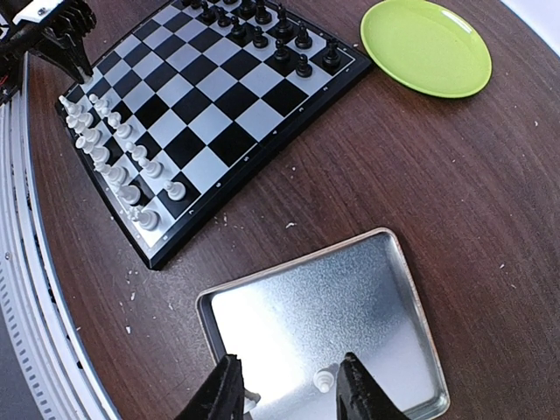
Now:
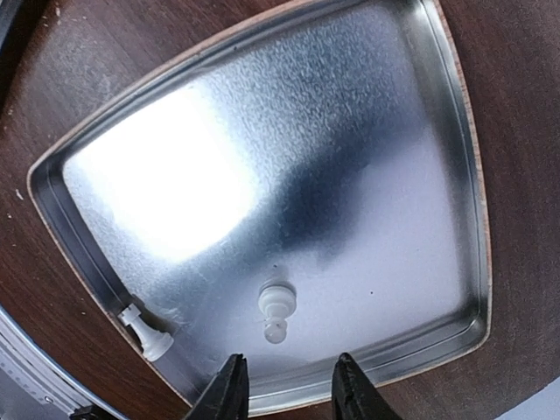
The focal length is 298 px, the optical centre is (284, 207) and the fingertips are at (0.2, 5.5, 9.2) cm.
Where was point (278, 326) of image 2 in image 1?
[325, 383]
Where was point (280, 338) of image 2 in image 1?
[327, 391]
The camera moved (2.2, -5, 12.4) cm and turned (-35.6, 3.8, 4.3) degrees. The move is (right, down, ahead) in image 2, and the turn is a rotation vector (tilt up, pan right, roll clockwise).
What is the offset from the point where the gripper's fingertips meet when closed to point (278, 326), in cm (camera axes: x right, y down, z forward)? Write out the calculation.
In image 1: (325, 383)
Lens distortion: too large to triangulate
Depth by eye: about 10.6 cm
Right of the camera: about -0.2 cm
Down from the camera: about 4.5 cm
Offset = (right, down, depth) - fingertips = (-0.2, 4.5, 10.6) - (0.2, 5.5, 9.2) = (-0.4, -1.0, 1.4) cm
Between the fingers? no
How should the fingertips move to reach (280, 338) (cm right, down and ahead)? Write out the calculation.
In image 1: (327, 391)
Lens distortion: too large to triangulate
Depth by eye: about 10.4 cm
Right of the camera: about -0.1 cm
Down from the camera: about 4.9 cm
Offset = (right, down, depth) - fingertips = (-0.1, 4.9, 10.4) - (0.2, 5.5, 9.2) = (-0.3, -0.6, 1.2) cm
Between the fingers? maybe
